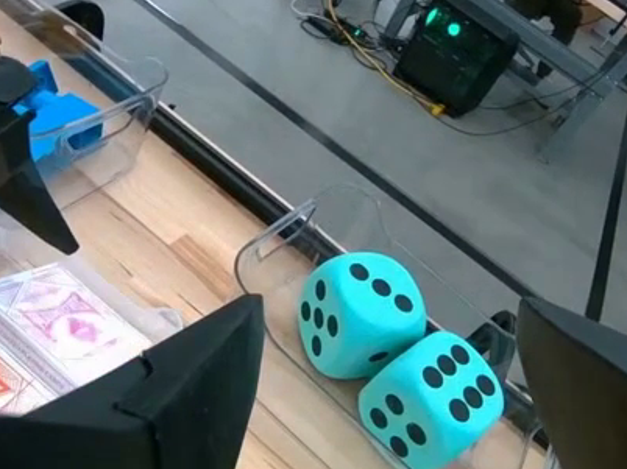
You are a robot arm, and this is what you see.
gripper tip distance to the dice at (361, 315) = 0.28 metres
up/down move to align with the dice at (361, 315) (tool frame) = down 0.14 metres
